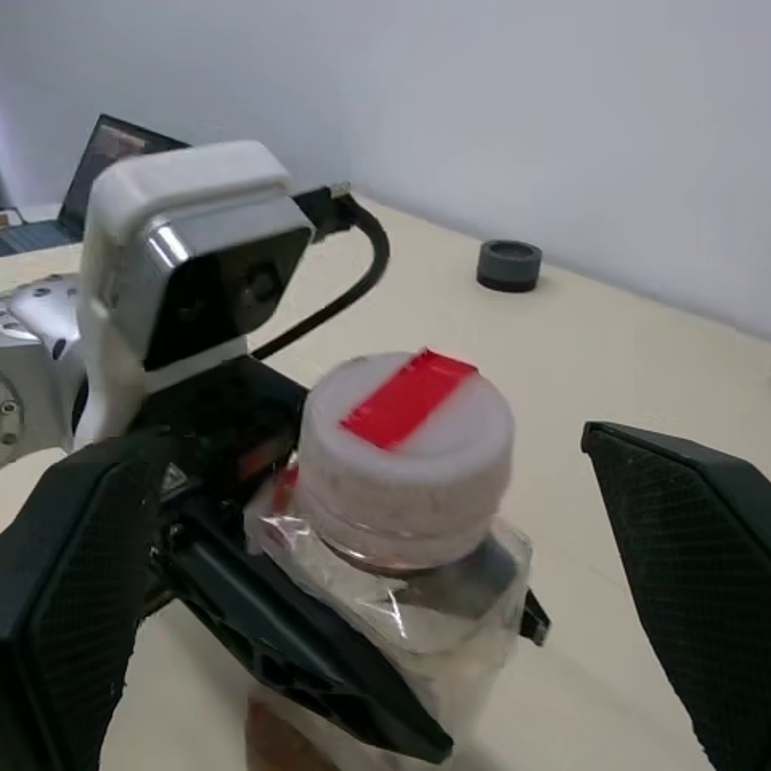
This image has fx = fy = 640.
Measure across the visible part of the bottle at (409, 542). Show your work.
Physical size ≈ 4.8 cm
Endpoints: (340, 615), (513, 435)
Size in pixels = √((513 − 340)² + (615 − 435)²) = 250 px
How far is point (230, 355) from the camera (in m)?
0.192
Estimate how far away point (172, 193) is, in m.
0.133
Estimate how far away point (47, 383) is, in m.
0.217
